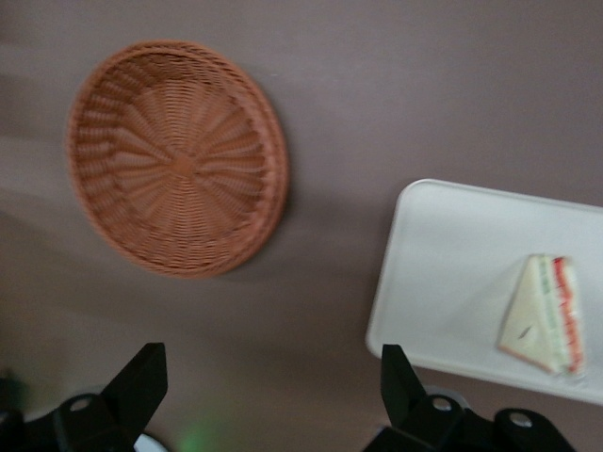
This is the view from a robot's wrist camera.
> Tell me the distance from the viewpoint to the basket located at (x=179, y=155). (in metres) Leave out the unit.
0.492
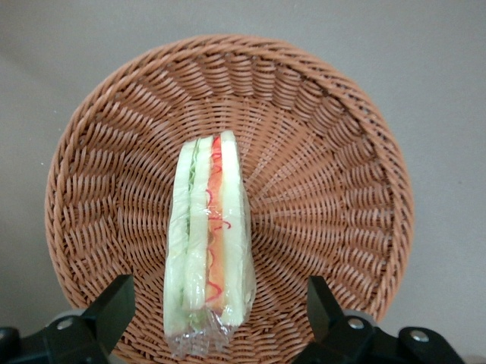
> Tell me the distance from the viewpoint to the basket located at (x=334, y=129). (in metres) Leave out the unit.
0.246
